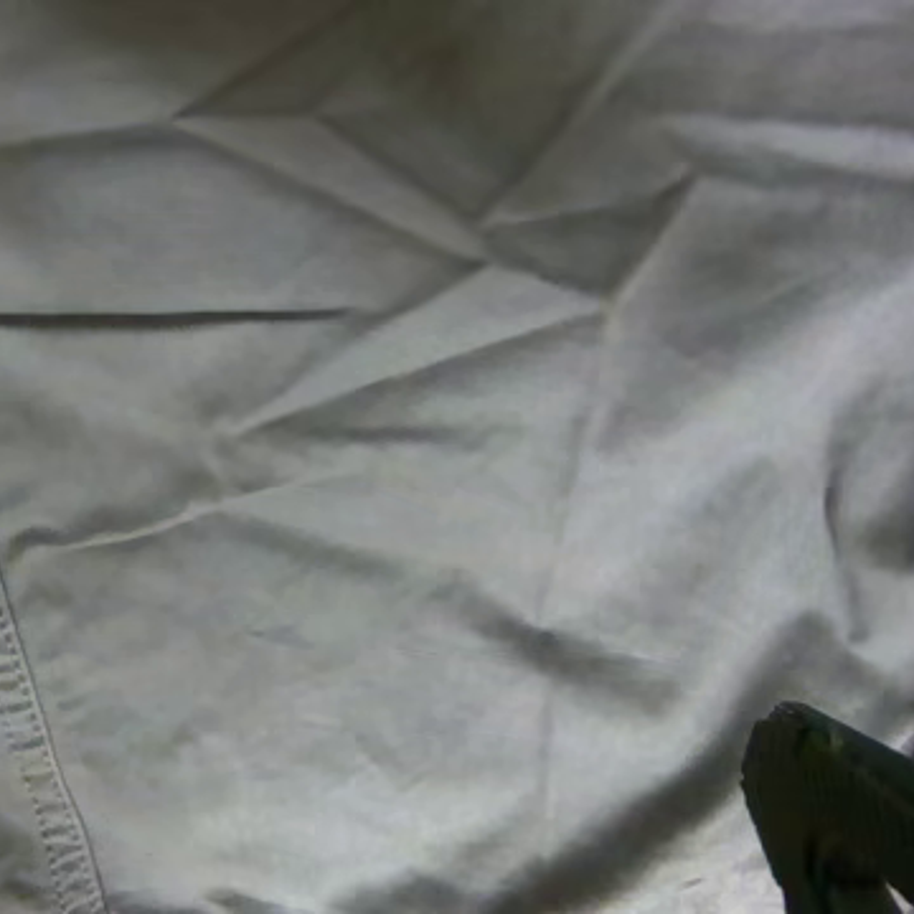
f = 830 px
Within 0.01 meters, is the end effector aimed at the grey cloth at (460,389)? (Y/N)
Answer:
N.
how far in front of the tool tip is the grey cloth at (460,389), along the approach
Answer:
10.2 centimeters from the fingertips.
